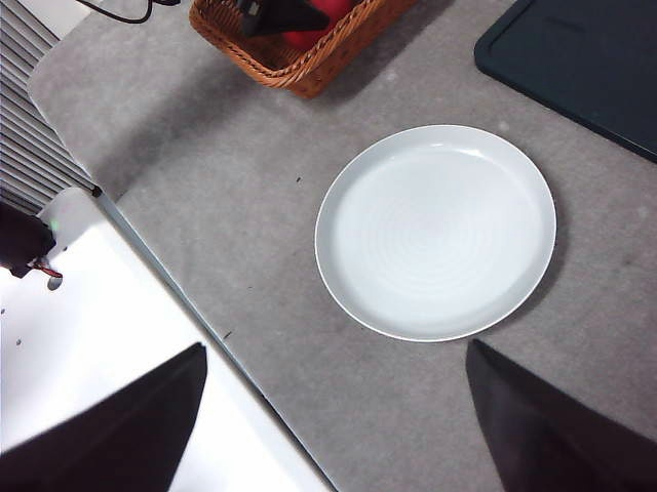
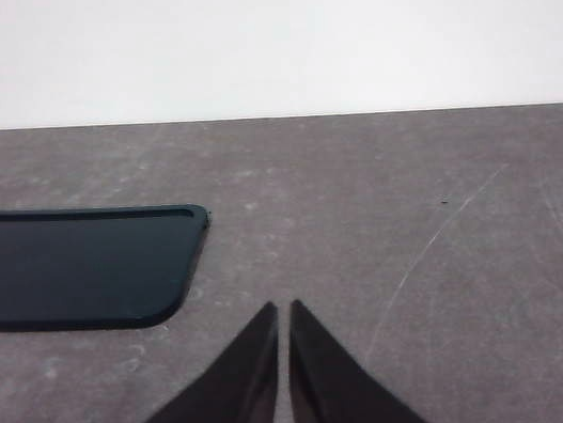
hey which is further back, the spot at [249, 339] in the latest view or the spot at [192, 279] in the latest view The spot at [192, 279] in the latest view
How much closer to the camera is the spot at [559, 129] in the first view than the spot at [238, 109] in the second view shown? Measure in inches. 13.2 inches
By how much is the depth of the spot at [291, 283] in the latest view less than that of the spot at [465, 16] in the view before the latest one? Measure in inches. 3.5 inches
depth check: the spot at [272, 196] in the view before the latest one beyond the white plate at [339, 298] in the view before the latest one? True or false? True
